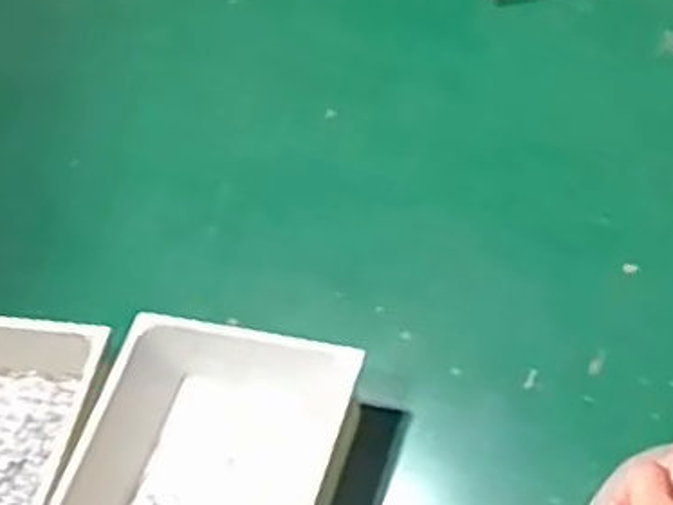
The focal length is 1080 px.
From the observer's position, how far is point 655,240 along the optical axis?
52.43 inches

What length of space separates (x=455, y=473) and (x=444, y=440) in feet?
0.14

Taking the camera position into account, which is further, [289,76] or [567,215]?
[289,76]

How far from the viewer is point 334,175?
1.55 metres

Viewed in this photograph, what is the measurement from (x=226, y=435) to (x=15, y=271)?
0.41 m

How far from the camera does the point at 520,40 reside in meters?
1.61

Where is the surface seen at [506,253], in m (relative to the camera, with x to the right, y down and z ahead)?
(0.226, 0.000, 1.429)

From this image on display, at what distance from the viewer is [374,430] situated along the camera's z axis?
4.377 feet

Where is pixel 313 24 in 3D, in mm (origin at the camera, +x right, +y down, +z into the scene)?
(-28, -349, 1713)

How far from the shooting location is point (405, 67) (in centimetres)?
163.6

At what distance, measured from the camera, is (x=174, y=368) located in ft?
4.54

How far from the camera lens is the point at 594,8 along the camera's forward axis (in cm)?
160.8

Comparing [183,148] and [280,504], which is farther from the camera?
[183,148]

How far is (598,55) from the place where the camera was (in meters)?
1.54

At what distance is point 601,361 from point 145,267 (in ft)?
2.05

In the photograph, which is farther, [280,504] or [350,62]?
[350,62]

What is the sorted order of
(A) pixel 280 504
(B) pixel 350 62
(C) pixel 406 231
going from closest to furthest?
1. (A) pixel 280 504
2. (C) pixel 406 231
3. (B) pixel 350 62

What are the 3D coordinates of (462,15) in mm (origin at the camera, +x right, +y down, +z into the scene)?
(195, -363, 1658)

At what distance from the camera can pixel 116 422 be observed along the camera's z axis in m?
1.36

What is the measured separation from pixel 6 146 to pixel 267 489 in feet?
2.34

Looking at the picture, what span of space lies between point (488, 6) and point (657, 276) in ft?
1.83

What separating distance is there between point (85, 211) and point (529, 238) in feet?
2.07

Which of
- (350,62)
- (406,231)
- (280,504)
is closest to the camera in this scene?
(280,504)
